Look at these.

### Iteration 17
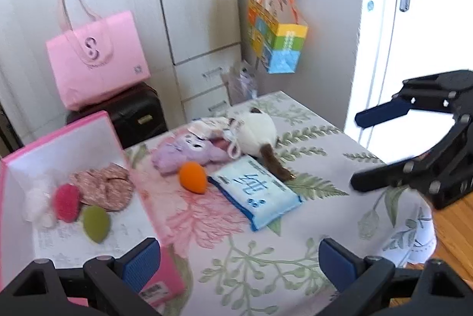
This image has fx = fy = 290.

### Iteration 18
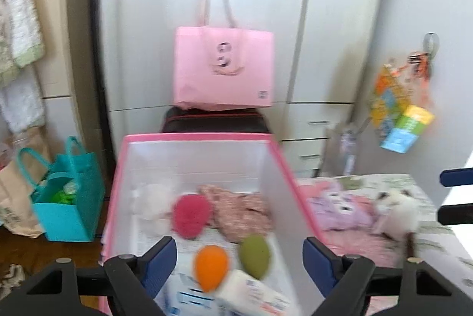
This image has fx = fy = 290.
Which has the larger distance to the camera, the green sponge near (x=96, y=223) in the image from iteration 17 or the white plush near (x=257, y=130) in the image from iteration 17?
the white plush
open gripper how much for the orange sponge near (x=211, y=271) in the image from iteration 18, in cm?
around 4.1 cm
